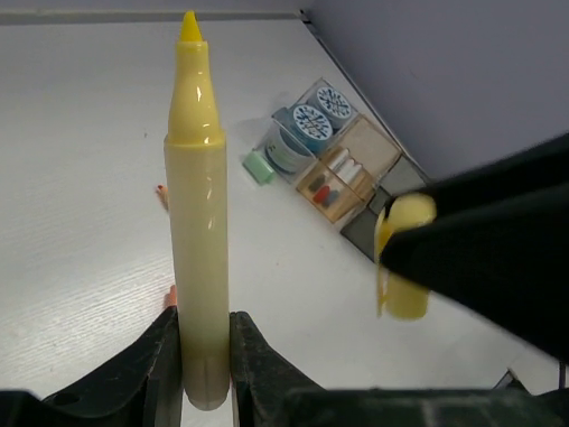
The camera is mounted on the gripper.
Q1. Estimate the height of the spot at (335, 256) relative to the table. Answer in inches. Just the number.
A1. 0.0

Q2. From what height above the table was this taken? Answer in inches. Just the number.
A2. 15.6

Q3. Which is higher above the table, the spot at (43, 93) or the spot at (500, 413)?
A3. spot at (500, 413)

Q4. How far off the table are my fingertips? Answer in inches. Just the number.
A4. 10.5

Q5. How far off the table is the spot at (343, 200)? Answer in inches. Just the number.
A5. 1.1

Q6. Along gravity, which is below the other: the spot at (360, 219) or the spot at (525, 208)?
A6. spot at (360, 219)

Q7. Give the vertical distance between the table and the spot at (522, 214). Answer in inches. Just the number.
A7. 13.4

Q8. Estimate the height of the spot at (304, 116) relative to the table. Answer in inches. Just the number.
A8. 2.9

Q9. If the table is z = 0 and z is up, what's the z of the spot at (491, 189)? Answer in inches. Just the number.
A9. 12.9

